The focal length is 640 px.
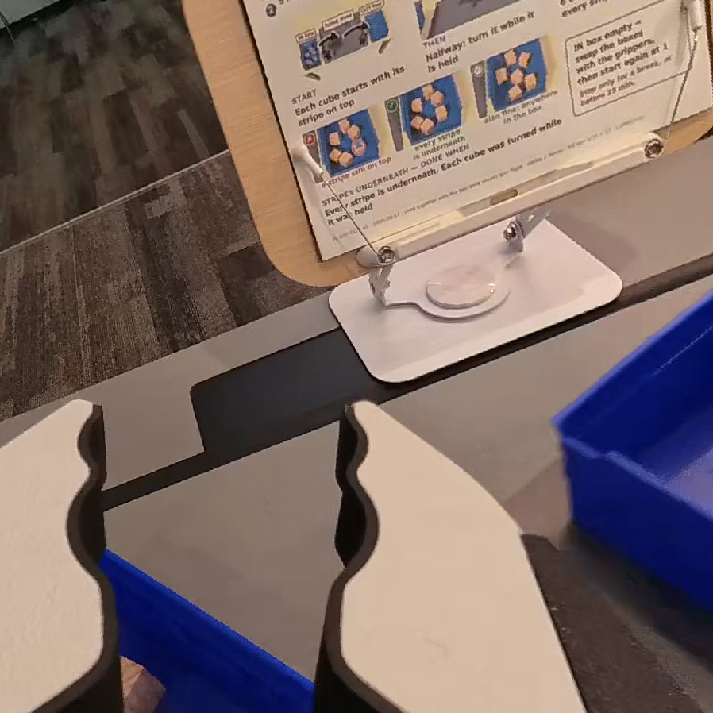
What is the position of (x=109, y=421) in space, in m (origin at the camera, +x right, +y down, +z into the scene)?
(-0.253, 0.066, 0.607)

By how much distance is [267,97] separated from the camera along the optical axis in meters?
0.445

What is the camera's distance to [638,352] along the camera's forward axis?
42.8 centimetres

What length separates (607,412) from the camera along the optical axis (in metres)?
0.432

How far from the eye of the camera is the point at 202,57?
430mm

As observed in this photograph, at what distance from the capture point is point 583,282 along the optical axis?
628 mm

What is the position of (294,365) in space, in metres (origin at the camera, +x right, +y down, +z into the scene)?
(-0.066, 0.012, 0.619)

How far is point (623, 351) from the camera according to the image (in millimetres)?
564

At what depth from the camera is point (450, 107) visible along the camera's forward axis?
1.553 feet

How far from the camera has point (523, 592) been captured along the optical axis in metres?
0.085

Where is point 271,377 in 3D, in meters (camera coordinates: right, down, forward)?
(-0.088, 0.023, 0.614)

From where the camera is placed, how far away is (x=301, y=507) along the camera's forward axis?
493 millimetres
